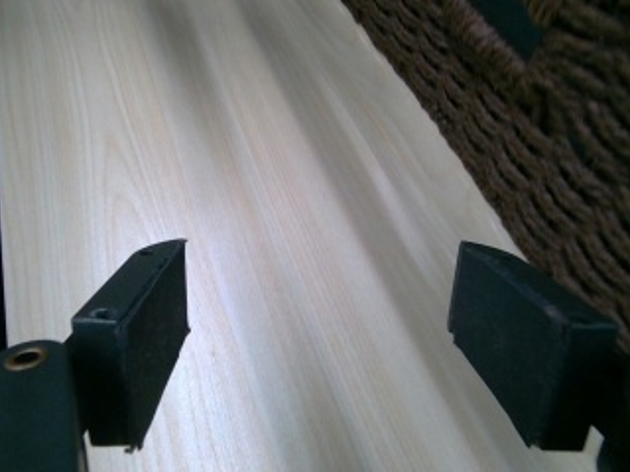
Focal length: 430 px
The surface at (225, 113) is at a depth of 257 mm.
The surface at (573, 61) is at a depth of 143 mm.
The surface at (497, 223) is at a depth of 220 mm.
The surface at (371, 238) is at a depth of 217 mm.
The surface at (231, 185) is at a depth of 233 mm.
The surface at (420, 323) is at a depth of 197 mm.
